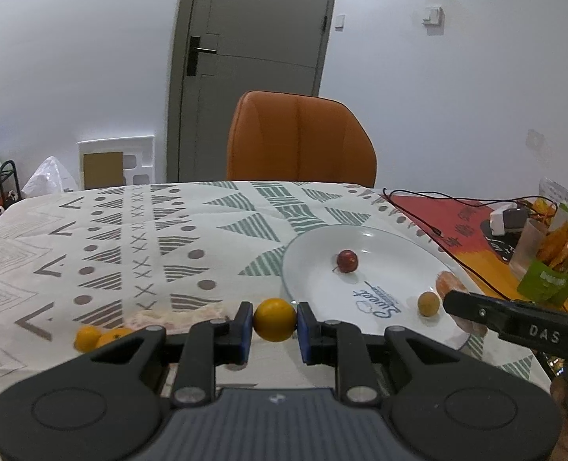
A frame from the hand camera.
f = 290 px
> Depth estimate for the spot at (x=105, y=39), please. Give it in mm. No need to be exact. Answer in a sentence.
It's roughly 1079 mm from the lens.
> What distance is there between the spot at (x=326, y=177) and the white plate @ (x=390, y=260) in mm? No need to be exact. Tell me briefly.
Roughly 564 mm.
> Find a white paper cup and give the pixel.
I can't tell, because I don't see any white paper cup.
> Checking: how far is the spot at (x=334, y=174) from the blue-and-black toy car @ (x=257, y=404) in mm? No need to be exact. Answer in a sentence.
I'd need a view that shows the blue-and-black toy car, and this one doesn't.
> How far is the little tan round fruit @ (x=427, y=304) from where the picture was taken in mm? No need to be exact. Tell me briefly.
Around 274 mm.
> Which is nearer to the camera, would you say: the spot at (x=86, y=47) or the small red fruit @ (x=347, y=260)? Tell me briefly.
The small red fruit @ (x=347, y=260), by the look of it.
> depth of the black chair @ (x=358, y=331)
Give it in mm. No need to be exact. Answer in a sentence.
I can't see the black chair here.
